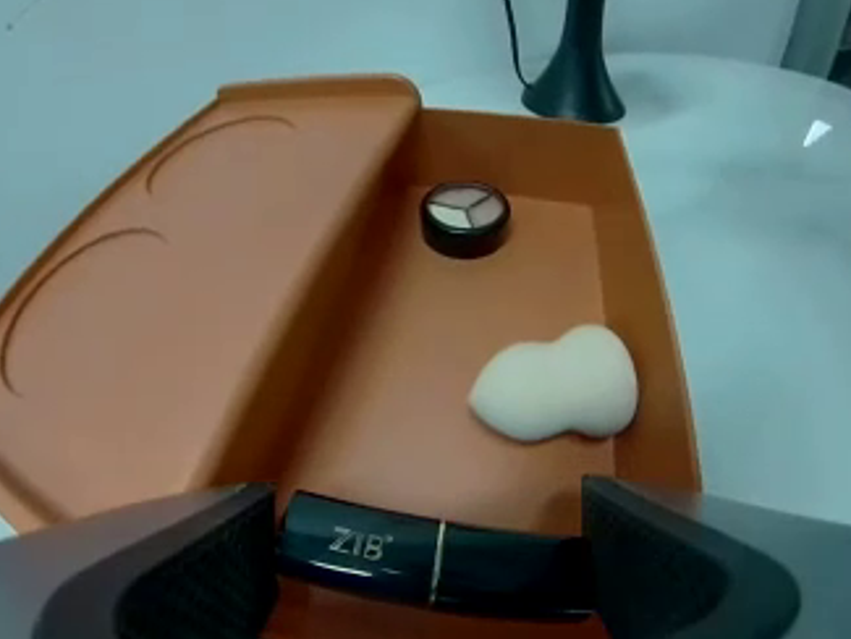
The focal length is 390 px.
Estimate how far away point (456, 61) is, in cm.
39.8
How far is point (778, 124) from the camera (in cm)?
32.9
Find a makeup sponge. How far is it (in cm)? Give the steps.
Location: (577, 383)
Edge pixels: (549, 344), (556, 432)
Apparent size = √((556 - 549)² + (432 - 344)²) = 88 px
Physical size ≈ 3.3 cm
Distance from the camera = focal length × physical size / apparent size = 390 × 3.3 / 88 = 14.6 cm
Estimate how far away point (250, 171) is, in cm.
17.6
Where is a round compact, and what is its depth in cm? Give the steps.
Location: (467, 216)
Edge pixels: (422, 219), (506, 219)
Apparent size = 506 - 422 = 84 px
Physical size ≈ 4.5 cm
Distance from the camera = focal length × physical size / apparent size = 390 × 4.5 / 84 = 20.9 cm
